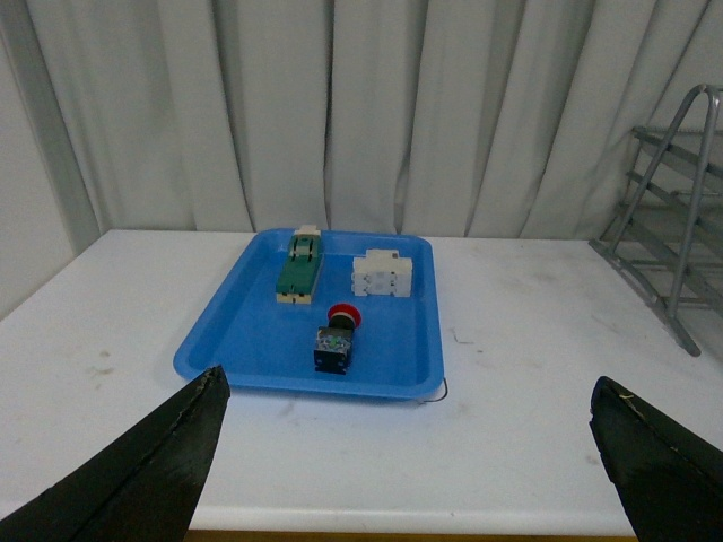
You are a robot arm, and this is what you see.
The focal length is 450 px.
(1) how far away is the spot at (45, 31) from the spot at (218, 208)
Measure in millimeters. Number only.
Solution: 300
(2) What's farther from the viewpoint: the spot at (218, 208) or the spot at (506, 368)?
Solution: spot at (218, 208)
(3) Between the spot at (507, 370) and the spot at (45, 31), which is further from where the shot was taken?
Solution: spot at (45, 31)
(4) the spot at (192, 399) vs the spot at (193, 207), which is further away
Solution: spot at (193, 207)
